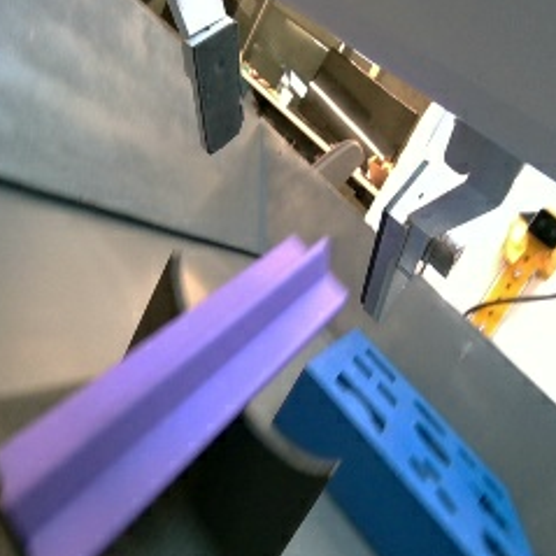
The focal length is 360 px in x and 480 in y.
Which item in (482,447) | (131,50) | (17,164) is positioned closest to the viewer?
(17,164)

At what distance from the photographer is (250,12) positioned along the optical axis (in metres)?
3.58

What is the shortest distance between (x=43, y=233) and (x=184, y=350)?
0.20 metres

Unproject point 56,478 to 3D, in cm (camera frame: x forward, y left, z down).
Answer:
(11.0, 6.8, 4.6)

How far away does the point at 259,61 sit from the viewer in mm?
3492

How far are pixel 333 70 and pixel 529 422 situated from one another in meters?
3.10

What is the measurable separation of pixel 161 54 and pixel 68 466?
1.433 ft

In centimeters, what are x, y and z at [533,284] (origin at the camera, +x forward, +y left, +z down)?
(55.5, -39.2, 0.8)

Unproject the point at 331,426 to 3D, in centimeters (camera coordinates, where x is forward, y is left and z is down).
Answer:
(28.6, -4.2, 8.8)

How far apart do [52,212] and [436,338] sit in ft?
1.64

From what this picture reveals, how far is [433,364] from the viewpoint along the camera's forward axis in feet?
1.75

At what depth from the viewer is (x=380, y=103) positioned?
2977mm

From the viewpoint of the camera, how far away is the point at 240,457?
173mm

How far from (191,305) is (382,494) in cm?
20.7

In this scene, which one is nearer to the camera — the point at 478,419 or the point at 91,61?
the point at 91,61

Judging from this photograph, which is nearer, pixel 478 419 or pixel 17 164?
pixel 17 164

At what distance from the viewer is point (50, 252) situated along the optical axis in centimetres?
26.4

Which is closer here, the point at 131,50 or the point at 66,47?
the point at 66,47

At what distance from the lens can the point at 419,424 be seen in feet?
1.27

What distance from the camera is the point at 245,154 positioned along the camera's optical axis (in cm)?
62.2

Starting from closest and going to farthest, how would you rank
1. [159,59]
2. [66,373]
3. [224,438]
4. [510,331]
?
[224,438], [66,373], [159,59], [510,331]

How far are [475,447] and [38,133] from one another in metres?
0.58

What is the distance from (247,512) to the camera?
17.0cm
